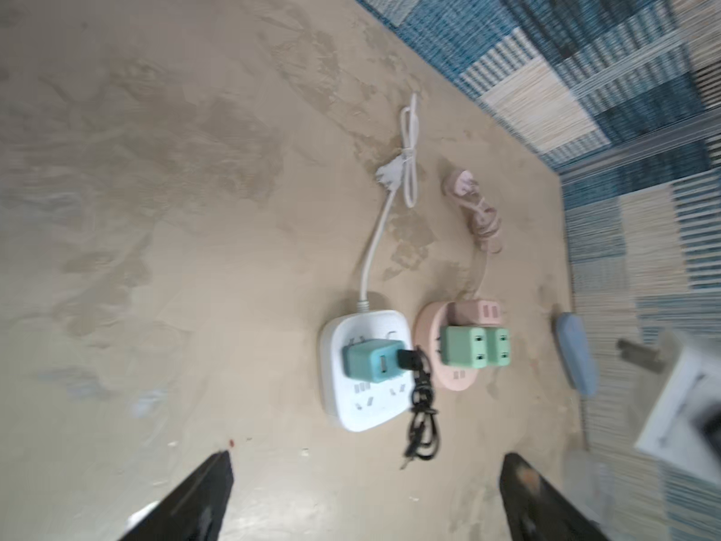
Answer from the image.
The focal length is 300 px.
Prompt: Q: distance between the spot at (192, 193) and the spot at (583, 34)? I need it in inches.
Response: ~23.1 inches

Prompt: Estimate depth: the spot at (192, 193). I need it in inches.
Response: ~9.8 inches

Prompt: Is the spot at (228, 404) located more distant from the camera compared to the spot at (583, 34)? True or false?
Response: false

